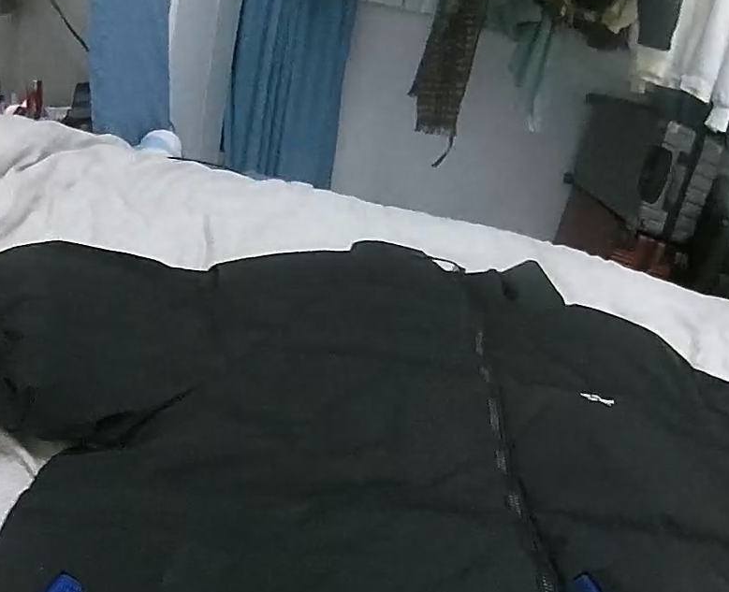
Operator: distance from camera to the large black zip jacket seen at (337,506)? (Unit: centimeters) Answer in a sentence.
Robot: It's about 31.3 centimetres away.
Operator: between the surface at (14,196) and the surface at (202,311) which is further from camera
Answer in a sentence.
Robot: The surface at (14,196) is farther.
